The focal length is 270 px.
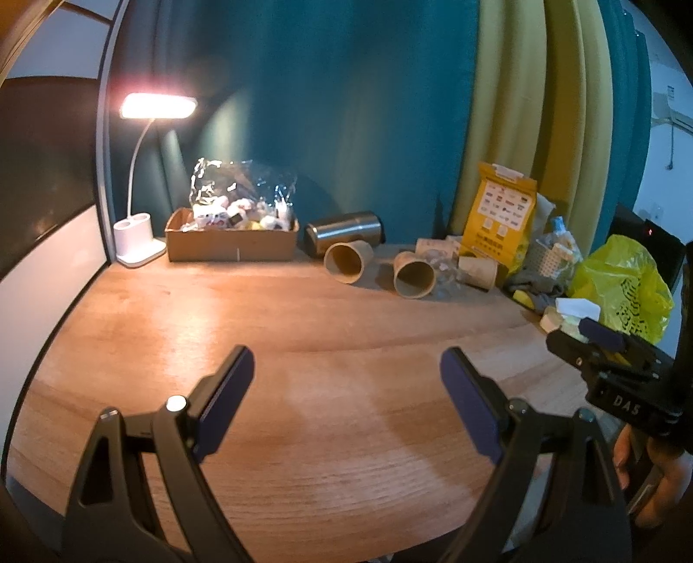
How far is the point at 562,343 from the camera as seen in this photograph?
0.465 ft

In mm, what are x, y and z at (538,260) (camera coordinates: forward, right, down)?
(521, 469, -54)

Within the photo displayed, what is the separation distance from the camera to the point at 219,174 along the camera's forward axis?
43.6 cm

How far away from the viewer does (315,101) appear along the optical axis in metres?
0.44

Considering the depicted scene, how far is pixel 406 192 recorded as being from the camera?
0.61 metres

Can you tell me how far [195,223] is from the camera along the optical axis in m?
0.40

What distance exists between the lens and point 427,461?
205mm

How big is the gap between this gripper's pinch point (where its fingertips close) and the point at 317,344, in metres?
0.20

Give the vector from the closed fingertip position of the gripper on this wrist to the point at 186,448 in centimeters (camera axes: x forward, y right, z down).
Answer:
(-7.7, -4.4, 1.1)

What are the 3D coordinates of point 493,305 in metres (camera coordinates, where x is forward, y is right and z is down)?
(0.469, 0.295, 0.044)

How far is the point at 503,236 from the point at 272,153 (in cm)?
52.0

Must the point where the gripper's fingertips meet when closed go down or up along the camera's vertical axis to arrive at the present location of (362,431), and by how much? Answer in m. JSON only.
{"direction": "down", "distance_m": 0.109}

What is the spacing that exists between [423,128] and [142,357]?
68.2cm

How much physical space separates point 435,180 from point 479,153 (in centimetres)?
15.5

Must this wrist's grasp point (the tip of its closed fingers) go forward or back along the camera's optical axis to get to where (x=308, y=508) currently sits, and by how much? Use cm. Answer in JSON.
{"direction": "forward", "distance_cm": 2.4}

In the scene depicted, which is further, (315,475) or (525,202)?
(525,202)

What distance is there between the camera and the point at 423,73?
0.45 meters

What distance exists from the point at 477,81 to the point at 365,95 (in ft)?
1.04

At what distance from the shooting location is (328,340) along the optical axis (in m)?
0.34

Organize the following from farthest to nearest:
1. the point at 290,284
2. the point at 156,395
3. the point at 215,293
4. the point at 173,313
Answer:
1. the point at 290,284
2. the point at 215,293
3. the point at 173,313
4. the point at 156,395

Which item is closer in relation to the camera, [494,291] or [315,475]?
[315,475]

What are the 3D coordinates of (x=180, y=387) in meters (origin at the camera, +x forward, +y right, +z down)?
(0.227, -0.174, 0.110)

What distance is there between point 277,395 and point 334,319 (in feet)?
0.49

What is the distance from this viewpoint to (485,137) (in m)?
0.56

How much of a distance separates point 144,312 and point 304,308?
0.803 ft

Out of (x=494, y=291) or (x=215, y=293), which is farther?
(x=494, y=291)

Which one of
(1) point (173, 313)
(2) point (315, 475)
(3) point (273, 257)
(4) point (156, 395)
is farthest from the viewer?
(3) point (273, 257)
